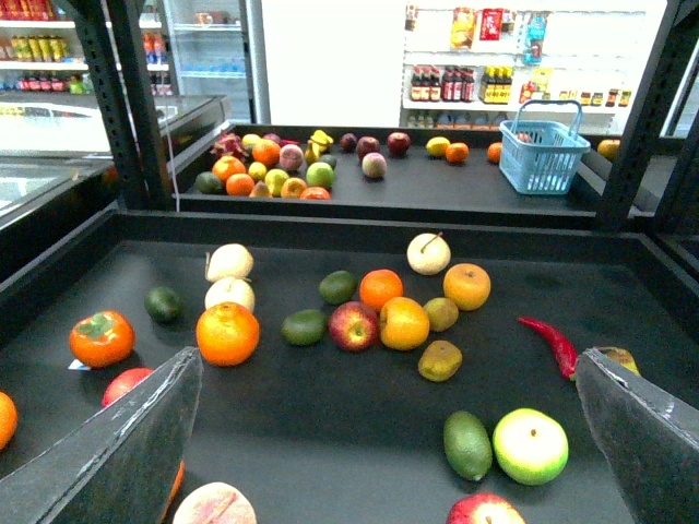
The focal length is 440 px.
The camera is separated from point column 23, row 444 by 568 mm.
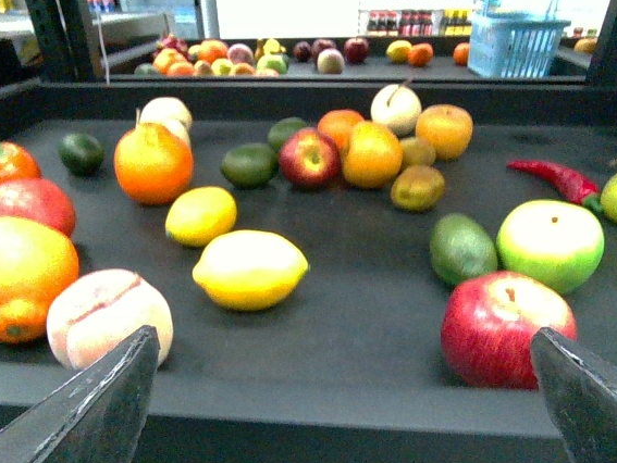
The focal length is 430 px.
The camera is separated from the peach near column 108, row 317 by 267 mm.
